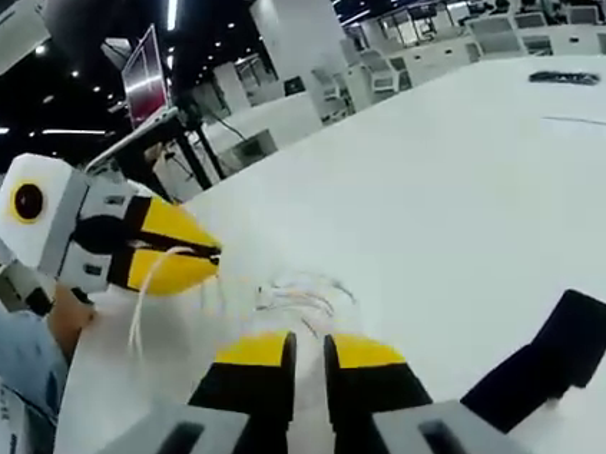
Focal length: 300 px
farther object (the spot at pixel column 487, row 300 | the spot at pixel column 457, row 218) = spot at pixel column 457, row 218
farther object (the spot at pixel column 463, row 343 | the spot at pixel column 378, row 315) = spot at pixel column 378, row 315
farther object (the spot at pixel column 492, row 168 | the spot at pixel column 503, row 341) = spot at pixel column 492, row 168
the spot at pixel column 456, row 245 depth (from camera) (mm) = 247
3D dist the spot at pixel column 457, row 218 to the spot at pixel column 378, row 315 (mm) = 135
